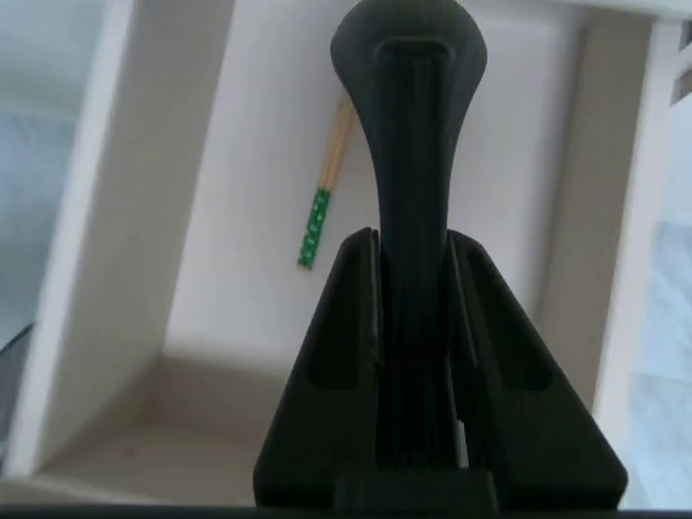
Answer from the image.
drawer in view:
Yep
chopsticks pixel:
(323, 191)
